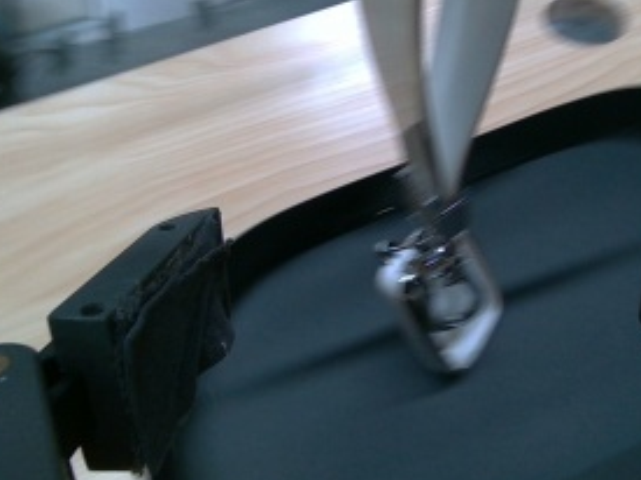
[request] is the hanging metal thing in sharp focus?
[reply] No, it's blurry.
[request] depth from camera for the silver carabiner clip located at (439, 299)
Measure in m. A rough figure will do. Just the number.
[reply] 0.18
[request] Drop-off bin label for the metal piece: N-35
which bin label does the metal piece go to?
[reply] N-35
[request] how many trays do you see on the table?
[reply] There is one tray.
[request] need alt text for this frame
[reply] A blurry shiny metal clip-like object hangs from pale strips above a dark tray on a wood-grain table.
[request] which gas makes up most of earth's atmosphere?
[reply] Nitrogen
